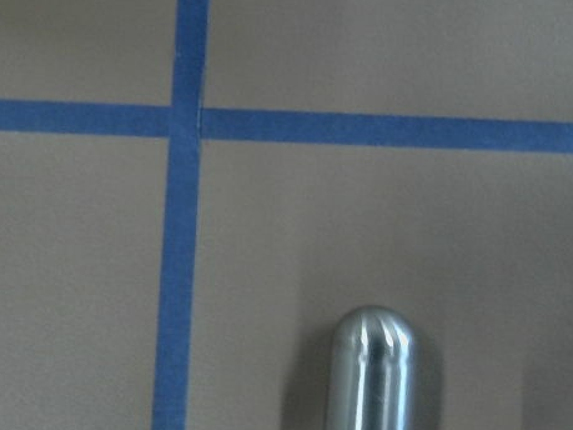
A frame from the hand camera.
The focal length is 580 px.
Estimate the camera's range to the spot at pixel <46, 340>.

17.7 cm

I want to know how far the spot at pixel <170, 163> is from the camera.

17.7 cm

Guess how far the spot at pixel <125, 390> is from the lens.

17.6 cm

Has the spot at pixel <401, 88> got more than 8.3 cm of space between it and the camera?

yes

